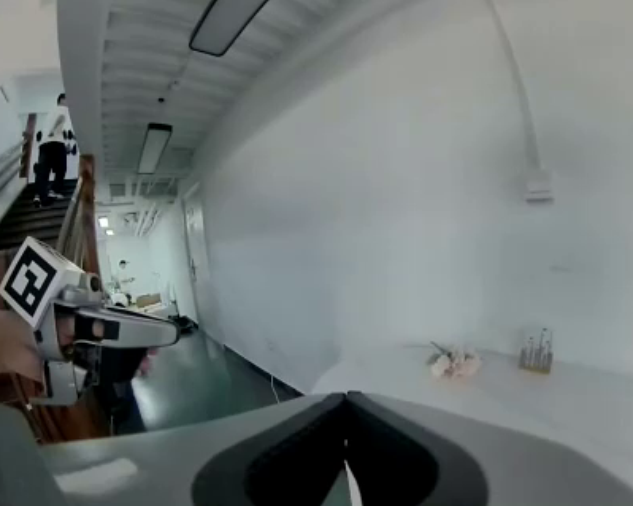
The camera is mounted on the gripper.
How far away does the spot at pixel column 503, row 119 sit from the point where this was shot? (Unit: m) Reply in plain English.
I'd estimate 0.64 m.
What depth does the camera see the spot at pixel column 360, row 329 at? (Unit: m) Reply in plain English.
Depth: 1.18 m.
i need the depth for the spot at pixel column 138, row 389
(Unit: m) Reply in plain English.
Depth: 1.89 m.
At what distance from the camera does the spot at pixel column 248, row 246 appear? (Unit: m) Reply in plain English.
The depth is 2.00 m.
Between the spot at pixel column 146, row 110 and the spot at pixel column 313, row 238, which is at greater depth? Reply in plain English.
My answer is the spot at pixel column 146, row 110.
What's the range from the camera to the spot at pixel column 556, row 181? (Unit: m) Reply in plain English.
The spot at pixel column 556, row 181 sits about 0.54 m away.
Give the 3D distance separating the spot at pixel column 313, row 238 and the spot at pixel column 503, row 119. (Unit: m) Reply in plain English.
It comes to 1.08 m.
